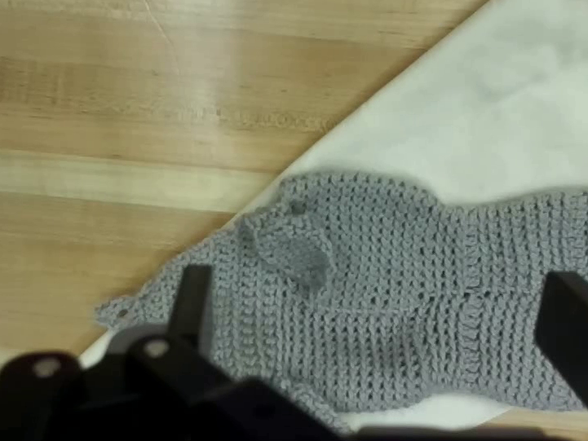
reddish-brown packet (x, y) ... no reddish-brown packet in view
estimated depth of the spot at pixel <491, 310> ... 35.9 centimetres
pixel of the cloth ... <400, 257>
